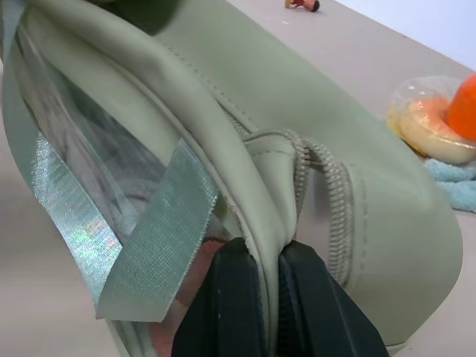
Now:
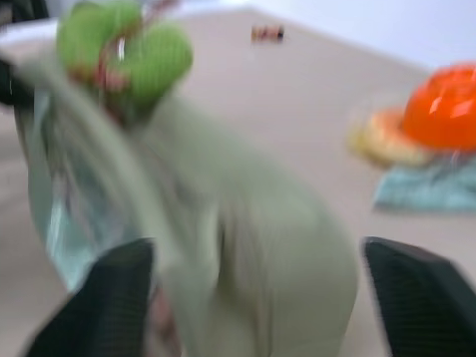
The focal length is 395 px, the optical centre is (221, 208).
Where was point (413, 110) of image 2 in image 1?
[464, 100]
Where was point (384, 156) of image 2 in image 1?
[422, 146]
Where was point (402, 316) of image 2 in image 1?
on the gripper
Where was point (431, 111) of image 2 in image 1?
out of view
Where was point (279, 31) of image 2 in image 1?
[315, 3]
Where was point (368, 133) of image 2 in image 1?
[410, 118]
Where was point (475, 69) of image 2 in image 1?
out of view
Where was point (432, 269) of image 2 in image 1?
on the gripper
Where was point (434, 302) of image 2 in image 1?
on the gripper
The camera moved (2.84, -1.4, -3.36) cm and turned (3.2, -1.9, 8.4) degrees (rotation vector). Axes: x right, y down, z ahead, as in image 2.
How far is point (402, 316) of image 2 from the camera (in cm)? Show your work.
Same point in image 1: it moves with the camera, so can't triangulate
Estimated depth: about 8.3 cm
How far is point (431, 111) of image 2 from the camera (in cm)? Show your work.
Same point in image 1: out of view, so can't triangulate
Estimated depth: about 37.3 cm
